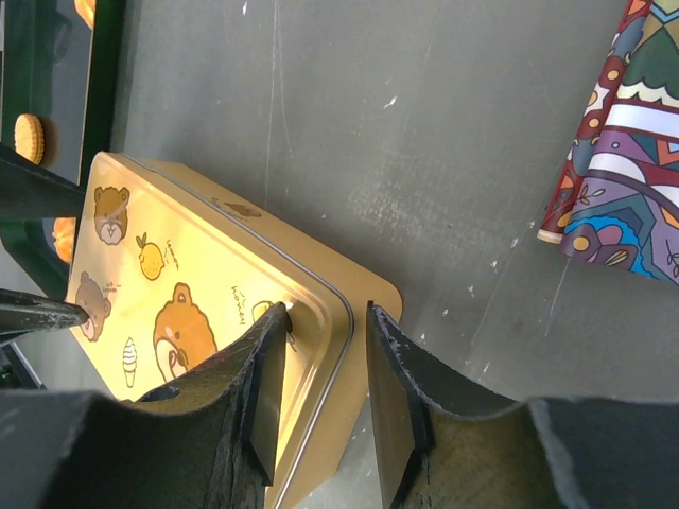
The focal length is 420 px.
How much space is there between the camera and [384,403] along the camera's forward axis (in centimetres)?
9.8

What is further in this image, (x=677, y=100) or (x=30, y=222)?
(x=30, y=222)

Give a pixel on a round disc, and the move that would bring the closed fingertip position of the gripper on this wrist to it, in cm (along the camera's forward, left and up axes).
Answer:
[32, 137], offset (23.3, 28.2, 13.3)

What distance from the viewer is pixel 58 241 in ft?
1.171

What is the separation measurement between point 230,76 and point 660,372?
24.1cm

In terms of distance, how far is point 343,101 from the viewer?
19.3 centimetres

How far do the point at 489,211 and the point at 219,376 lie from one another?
117 millimetres

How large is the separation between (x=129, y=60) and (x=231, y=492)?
324 millimetres

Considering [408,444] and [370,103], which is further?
[370,103]

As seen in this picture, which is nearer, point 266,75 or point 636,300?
point 636,300

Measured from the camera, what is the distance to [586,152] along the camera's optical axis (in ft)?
0.425

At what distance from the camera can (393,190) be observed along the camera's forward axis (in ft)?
0.594

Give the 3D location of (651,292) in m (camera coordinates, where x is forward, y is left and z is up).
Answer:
(0.129, -0.098, -0.011)

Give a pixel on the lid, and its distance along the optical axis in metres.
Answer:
[191,286], 0.182 metres

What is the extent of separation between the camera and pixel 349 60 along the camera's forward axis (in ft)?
0.620

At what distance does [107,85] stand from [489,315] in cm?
31.1

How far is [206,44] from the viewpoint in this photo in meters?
0.248

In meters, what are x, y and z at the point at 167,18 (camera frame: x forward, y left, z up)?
(0.270, 0.113, 0.157)

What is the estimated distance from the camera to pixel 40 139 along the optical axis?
38.7cm
